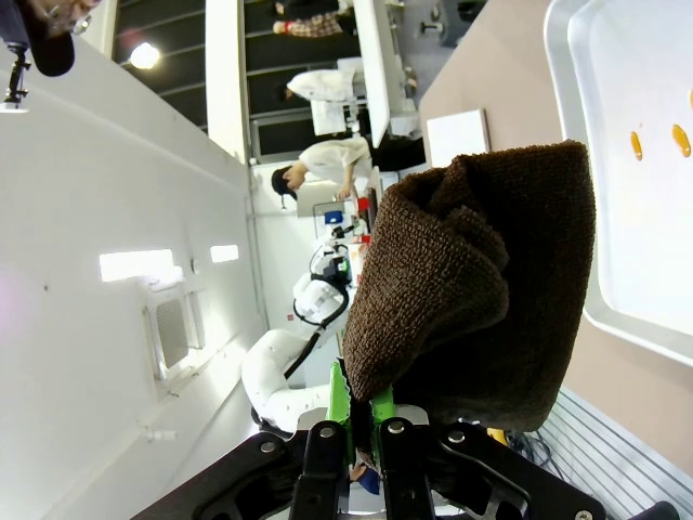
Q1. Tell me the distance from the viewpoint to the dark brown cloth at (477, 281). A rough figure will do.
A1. approximately 110 millimeters

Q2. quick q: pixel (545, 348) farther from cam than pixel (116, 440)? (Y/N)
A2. N

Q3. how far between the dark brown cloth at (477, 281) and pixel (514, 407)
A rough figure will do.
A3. approximately 68 millimeters

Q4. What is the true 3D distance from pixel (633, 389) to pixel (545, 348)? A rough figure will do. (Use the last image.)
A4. approximately 313 millimeters

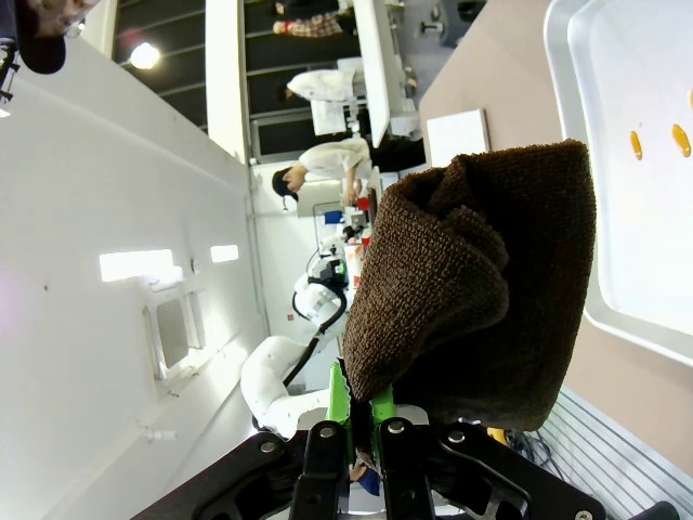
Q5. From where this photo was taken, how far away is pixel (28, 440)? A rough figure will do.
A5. approximately 1250 millimeters

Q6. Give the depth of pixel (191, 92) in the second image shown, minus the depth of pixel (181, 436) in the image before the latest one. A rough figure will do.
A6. 2863 millimeters

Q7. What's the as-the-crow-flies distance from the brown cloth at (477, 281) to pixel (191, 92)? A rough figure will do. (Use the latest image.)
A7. approximately 6757 millimeters

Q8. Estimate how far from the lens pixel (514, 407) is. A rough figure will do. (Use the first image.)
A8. approximately 142 millimeters

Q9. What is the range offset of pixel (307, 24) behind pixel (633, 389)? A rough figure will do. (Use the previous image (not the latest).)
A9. approximately 4302 millimeters

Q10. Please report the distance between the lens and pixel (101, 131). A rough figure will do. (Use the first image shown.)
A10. approximately 2213 millimeters

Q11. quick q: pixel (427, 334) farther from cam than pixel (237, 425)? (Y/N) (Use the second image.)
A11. N

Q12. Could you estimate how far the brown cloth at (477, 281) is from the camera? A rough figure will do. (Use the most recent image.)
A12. approximately 110 millimeters

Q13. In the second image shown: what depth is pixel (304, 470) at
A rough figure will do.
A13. approximately 86 millimeters

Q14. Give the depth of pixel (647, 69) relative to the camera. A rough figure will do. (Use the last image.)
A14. approximately 242 millimeters

